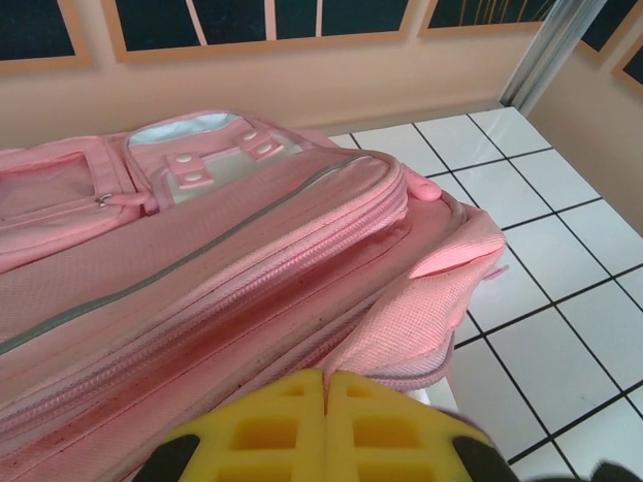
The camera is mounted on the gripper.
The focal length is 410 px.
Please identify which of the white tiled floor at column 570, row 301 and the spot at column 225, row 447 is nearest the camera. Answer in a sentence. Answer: Of the white tiled floor at column 570, row 301 and the spot at column 225, row 447, the one in front from the camera's view is the spot at column 225, row 447.
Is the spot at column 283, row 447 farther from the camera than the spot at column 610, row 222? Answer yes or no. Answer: no
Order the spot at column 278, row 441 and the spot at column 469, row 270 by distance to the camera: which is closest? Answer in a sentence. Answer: Checking the spot at column 278, row 441 against the spot at column 469, row 270, the one with less depth is the spot at column 278, row 441.
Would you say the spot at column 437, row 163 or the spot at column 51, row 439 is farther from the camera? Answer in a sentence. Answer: Of the spot at column 437, row 163 and the spot at column 51, row 439, the one farther from the camera is the spot at column 437, row 163.
